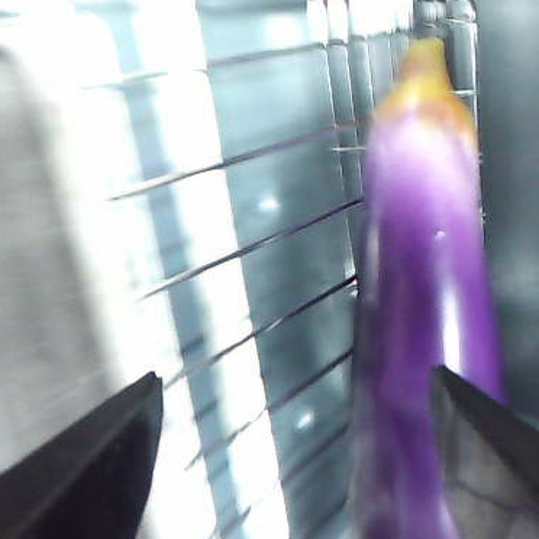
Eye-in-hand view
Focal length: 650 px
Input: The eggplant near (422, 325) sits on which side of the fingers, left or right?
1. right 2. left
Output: 1
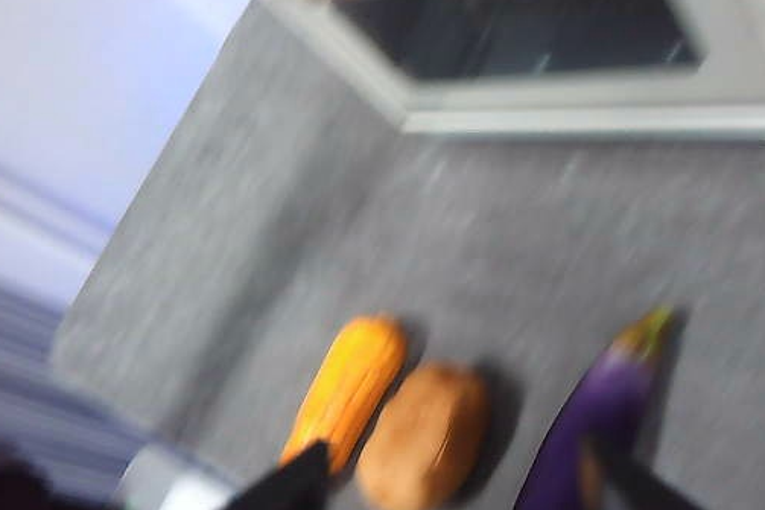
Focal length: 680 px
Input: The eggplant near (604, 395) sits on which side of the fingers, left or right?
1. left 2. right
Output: 2
